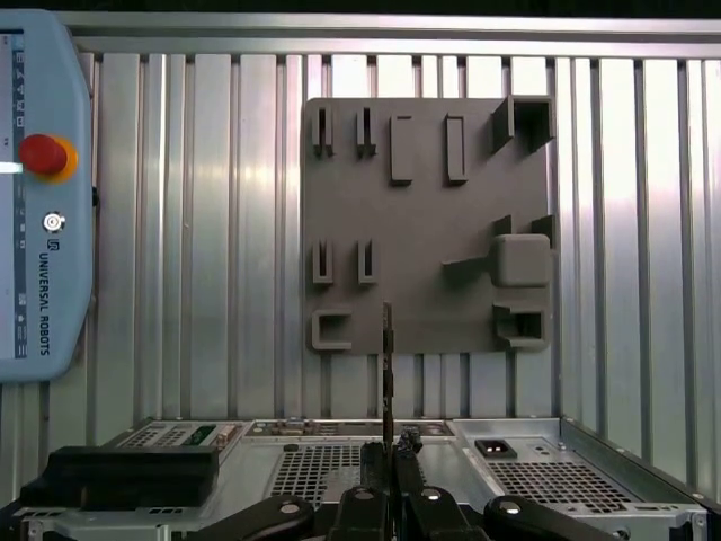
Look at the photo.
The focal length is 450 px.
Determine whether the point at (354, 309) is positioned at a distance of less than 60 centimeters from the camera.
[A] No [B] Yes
B
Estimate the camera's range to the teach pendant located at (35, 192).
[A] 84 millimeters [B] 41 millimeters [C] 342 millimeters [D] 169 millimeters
C
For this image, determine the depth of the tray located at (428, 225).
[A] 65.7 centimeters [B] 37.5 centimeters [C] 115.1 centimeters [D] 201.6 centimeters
B
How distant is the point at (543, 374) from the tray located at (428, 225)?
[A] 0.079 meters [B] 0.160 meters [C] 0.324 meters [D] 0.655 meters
B
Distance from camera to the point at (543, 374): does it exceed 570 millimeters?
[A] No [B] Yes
A
